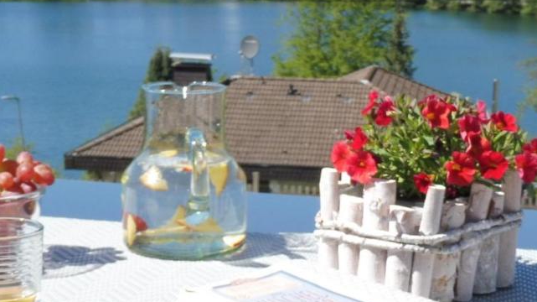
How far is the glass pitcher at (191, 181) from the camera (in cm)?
135.0
